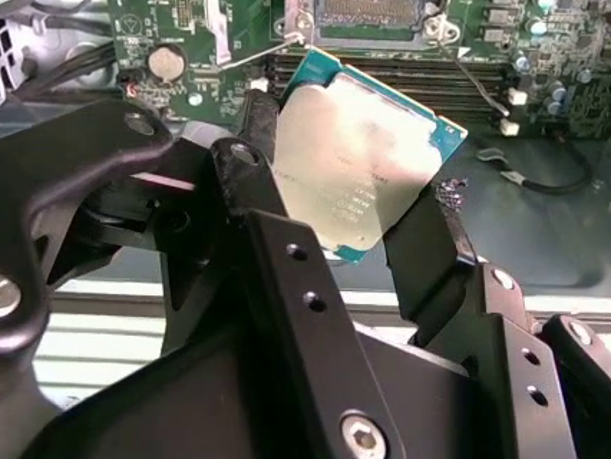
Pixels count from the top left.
Along the viewing direction, how far away is the surface at (585, 134) in meters?
0.348 metres.
How far does the camera sit from the surface at (6, 313) in meters?
0.061 metres.
Looking at this photo, would you say the surface at (105, 405) is nearer to the camera than the surface at (336, 40)? Answer yes or no.
Yes.
What depth would a depth sensor at the camera report for the surface at (171, 418) in meters?
0.063 metres.
quick q: the surface at (115, 38) under 0.1 metres from the cam? Answer yes or no.
No.
